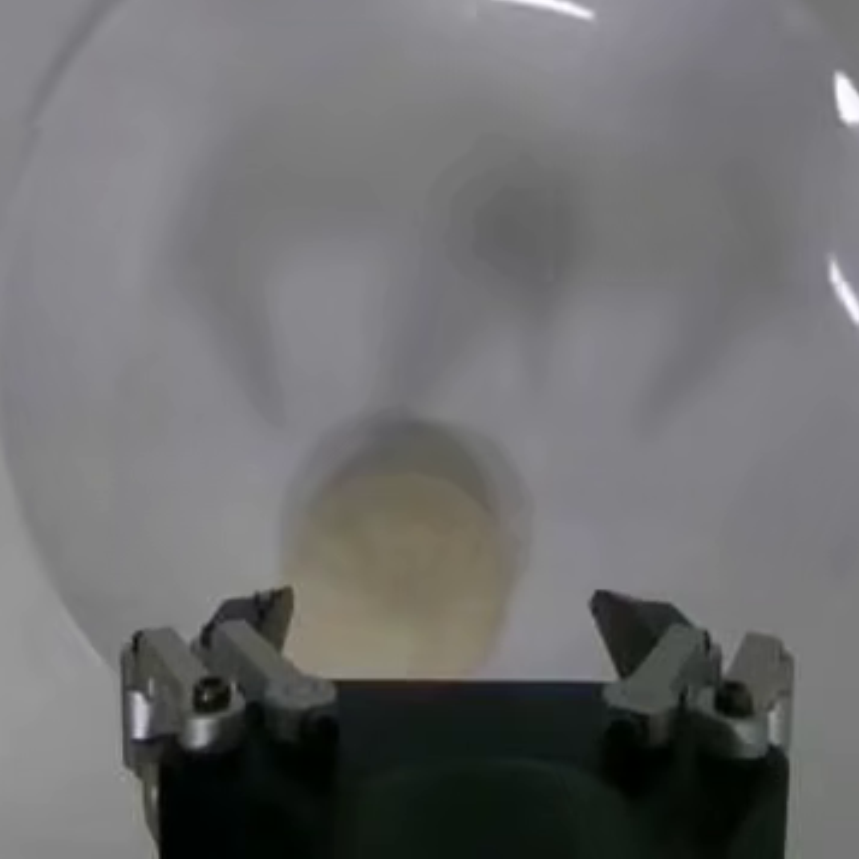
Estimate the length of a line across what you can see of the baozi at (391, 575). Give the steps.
True span ≈ 8.5 cm
Edges: (287, 575), (511, 575)
Span in the image = 511 - 287 = 224 px
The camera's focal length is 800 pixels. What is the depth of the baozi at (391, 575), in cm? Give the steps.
Distance from the camera = focal length · true span / span in the image = 800 · 8.5 / 224 = 30.4 cm
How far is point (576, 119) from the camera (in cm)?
28.3
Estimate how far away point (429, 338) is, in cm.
28.9
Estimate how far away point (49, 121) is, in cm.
26.3
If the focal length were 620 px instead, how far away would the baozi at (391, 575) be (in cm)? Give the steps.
Distance from the camera = focal length · true span / span in the image = 620 · 8.5 / 224 = 23.5 cm
